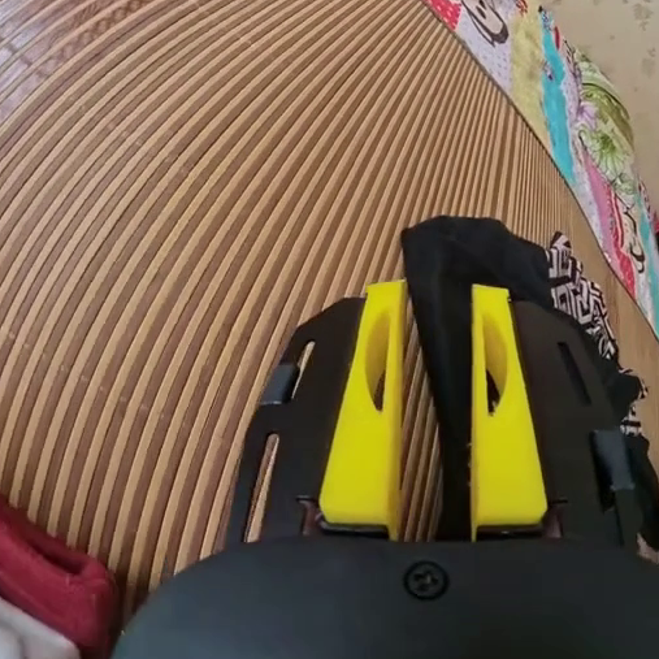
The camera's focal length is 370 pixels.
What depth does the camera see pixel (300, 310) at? 6.5 in
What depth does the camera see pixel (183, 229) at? 5.6 in
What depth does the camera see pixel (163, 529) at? 4.7 in
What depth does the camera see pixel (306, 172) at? 6.9 in
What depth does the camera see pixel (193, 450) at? 5.2 in
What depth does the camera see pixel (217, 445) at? 5.4 in
